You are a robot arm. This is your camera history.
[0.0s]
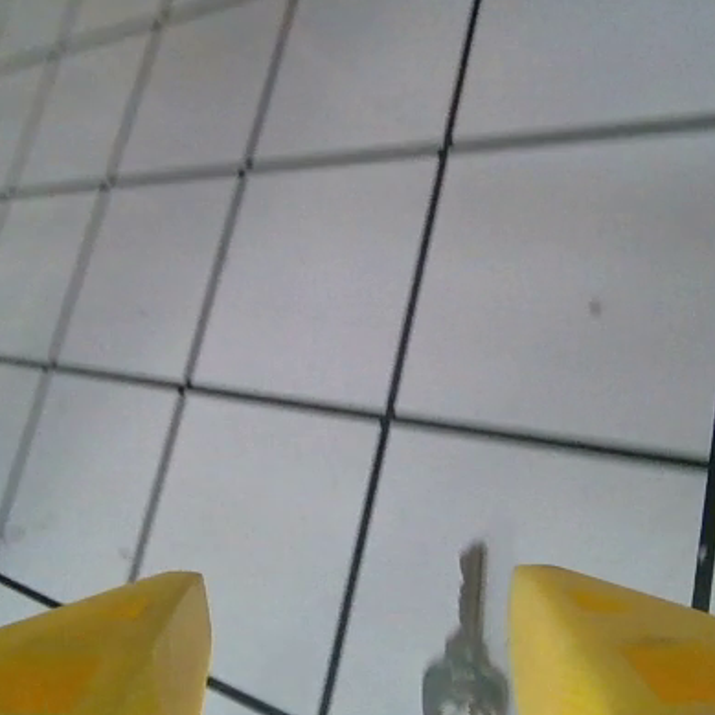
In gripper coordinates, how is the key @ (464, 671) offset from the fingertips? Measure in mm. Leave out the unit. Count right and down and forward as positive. [32, 102, 72]
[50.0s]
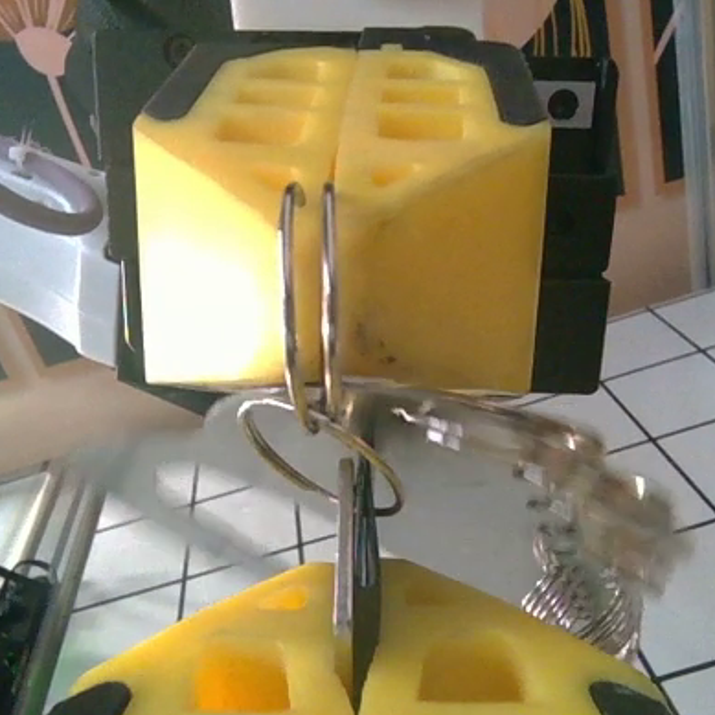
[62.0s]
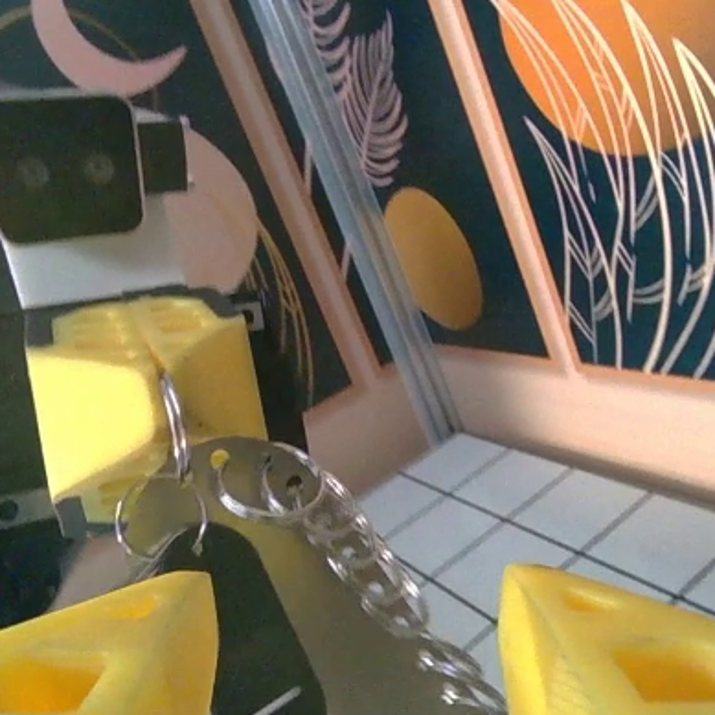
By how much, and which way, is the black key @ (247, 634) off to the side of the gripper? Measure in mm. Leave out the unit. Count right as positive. -21
